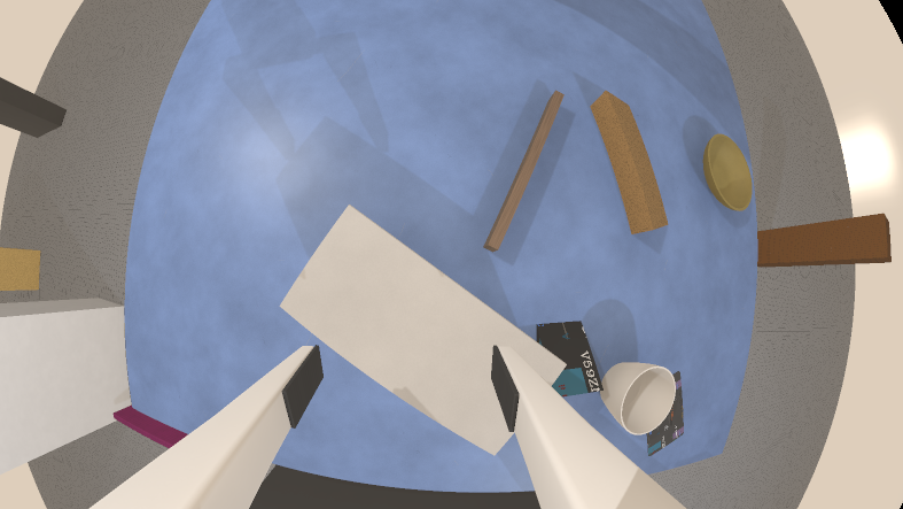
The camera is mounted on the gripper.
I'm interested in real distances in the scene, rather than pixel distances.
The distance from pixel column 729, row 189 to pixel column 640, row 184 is 18.0 cm.
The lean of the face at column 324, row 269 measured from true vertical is 90 degrees.
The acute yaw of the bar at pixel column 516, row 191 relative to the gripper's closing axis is 64 degrees.
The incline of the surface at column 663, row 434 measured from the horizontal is 0 degrees.
